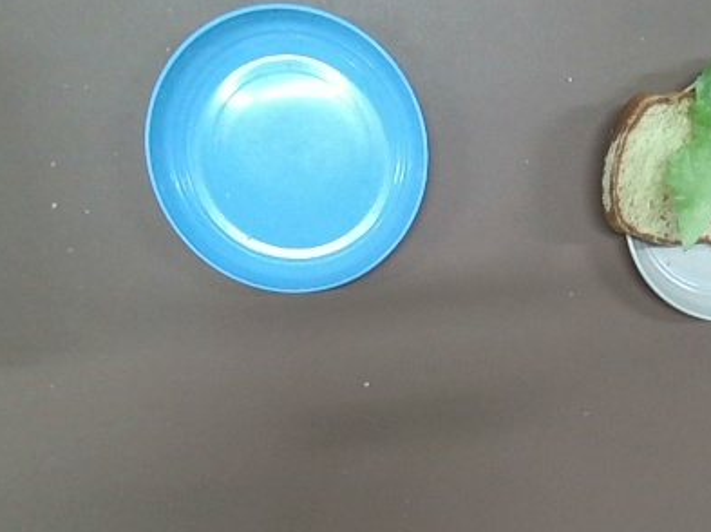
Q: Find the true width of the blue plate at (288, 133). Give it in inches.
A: about 7.8 inches
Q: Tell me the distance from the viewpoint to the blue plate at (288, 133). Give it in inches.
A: about 20.1 inches
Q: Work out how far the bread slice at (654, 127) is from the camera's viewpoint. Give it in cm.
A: about 49.3 centimeters
